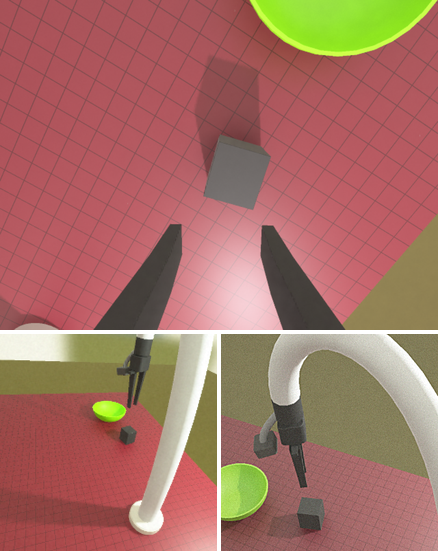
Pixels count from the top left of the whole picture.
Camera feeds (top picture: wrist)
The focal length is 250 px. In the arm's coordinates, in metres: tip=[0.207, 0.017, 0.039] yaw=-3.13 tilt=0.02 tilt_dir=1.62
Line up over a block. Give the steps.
Block: at (237, 172)
Spot straight below the gripper: (222, 174)
Offset right in the image ≈ 0.012 m
Offset up in the image ≈ 0.002 m
Image right, in the arm's axes = (cos(yaw), sin(yaw)) = (cos(-3.13), sin(-3.13)) = (-1.000, -0.012)
Image up, in the arm's axes = (-sin(yaw), cos(yaw)) = (0.012, -1.000)
Move = offset right × image right + offset up × image up = 0.012 × (-1.000, -0.012) + 0.002 × (0.012, -1.000) = (-0.012, -0.002) m
New position = tip + move = (0.207, 0.017) + (-0.012, -0.002) = (0.195, 0.015) m
Distance to move = √((-0.012)² + (-0.002)²) = 0.012 m
Already lined up (within 0.02 m)? 0.012 < 0.02, so yes
